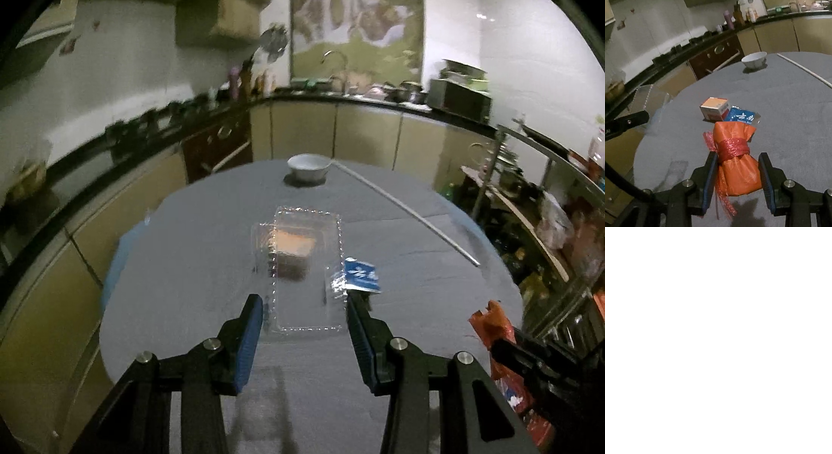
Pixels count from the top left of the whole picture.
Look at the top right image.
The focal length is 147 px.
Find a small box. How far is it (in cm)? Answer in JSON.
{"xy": [714, 108], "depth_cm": 38.4}
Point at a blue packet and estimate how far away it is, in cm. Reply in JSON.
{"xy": [742, 116], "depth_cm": 32.8}
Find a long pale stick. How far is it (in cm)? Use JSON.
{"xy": [823, 81], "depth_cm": 38.3}
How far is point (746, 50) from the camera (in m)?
1.296
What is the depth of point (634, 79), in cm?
98.5
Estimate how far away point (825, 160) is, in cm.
21.0
